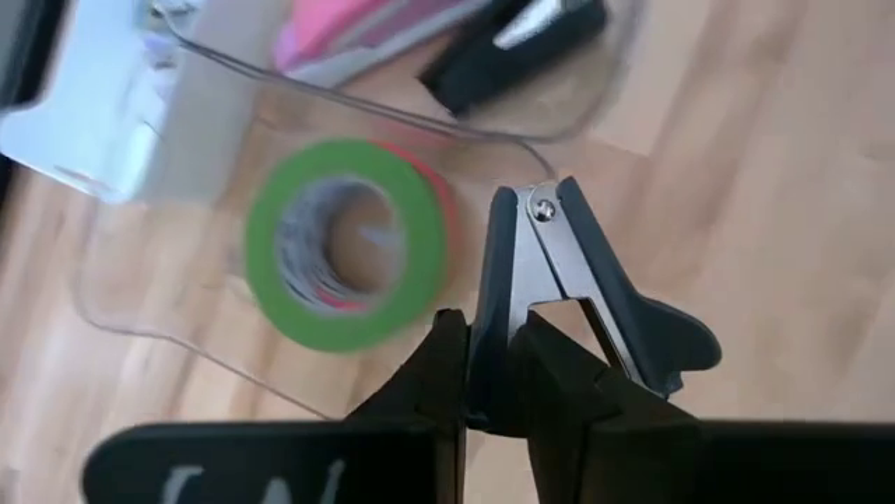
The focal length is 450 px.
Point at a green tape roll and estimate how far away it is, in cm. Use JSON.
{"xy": [355, 160], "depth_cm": 25.9}
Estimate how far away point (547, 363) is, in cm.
7.7
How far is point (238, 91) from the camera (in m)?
0.331
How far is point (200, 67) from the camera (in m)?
0.288
